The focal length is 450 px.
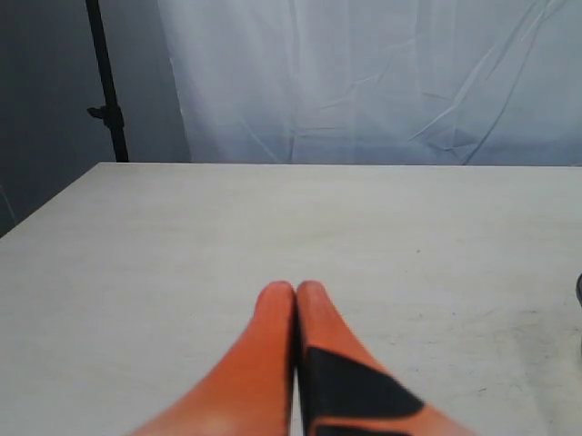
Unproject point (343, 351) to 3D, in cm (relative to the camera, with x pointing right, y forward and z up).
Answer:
(1.0, 8.2, -2.8)

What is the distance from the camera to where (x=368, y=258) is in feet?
1.56

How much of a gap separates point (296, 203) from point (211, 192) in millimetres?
129

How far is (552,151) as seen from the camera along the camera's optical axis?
718mm

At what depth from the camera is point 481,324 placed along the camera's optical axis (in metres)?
0.38

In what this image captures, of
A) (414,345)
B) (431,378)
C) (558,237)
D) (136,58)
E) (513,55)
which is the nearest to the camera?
(431,378)

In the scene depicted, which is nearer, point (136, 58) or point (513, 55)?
point (513, 55)

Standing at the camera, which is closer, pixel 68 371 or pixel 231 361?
pixel 231 361

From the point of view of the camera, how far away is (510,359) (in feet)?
1.15

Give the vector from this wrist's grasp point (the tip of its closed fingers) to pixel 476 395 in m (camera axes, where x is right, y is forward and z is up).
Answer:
(0.131, 0.203, -0.110)

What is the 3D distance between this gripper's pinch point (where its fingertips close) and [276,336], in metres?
0.03

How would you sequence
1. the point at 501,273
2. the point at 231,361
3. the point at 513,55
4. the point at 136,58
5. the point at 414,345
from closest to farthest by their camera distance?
1. the point at 231,361
2. the point at 414,345
3. the point at 501,273
4. the point at 513,55
5. the point at 136,58

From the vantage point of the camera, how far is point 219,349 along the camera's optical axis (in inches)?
14.67

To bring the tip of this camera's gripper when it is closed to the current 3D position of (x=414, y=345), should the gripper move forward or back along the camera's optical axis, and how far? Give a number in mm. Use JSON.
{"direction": "forward", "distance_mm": 247}

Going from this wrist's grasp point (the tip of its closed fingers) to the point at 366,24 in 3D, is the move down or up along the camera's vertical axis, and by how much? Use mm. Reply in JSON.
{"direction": "up", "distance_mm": 287}

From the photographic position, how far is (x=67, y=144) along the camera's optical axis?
2.824ft

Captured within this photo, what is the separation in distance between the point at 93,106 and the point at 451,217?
0.63m

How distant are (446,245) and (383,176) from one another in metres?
0.19

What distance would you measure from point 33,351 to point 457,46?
0.65m

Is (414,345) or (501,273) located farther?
(501,273)

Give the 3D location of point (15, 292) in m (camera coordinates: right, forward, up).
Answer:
(-0.273, 0.452, -0.096)

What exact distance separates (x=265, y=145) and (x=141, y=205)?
0.24 m

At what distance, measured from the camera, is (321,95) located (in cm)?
71.5

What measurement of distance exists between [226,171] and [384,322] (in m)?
0.39

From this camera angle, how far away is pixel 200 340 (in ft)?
1.26

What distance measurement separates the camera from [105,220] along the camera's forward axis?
57.5cm

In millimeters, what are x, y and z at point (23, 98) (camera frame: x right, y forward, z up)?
(-563, 956, 209)
